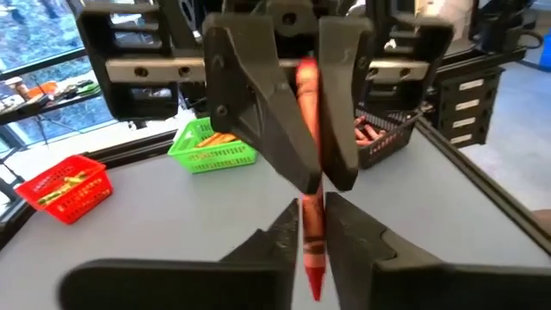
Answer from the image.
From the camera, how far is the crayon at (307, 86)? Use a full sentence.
The camera depth at the crayon at (307, 86) is 11.2 centimeters.

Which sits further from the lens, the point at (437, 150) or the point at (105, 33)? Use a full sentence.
Between the point at (105, 33) and the point at (437, 150), the object deeper in the scene is the point at (437, 150).

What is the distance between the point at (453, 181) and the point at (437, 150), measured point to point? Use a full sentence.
The real-world distance between the point at (453, 181) and the point at (437, 150) is approximately 6.6 centimeters.

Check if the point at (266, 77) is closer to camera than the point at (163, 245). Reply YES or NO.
YES

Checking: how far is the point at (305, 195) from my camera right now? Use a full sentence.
In this image, the depth of the point at (305, 195) is roughly 10.0 centimeters.

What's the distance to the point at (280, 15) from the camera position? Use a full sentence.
The camera depth at the point at (280, 15) is 13.9 centimeters.

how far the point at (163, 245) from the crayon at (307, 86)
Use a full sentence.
Taking depth into account, the point at (163, 245) and the crayon at (307, 86) are 35.2 centimeters apart.

